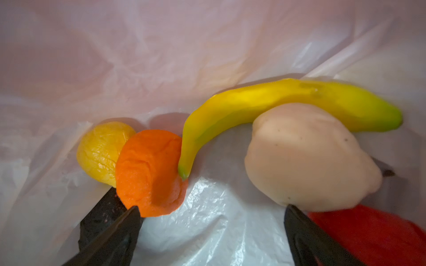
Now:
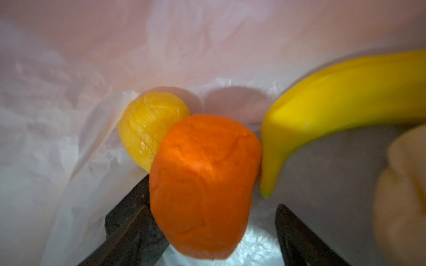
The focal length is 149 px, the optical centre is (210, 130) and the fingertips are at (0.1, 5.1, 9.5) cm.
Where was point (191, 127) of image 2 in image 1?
[141, 137]
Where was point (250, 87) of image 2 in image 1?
[180, 112]
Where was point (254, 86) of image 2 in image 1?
[183, 111]
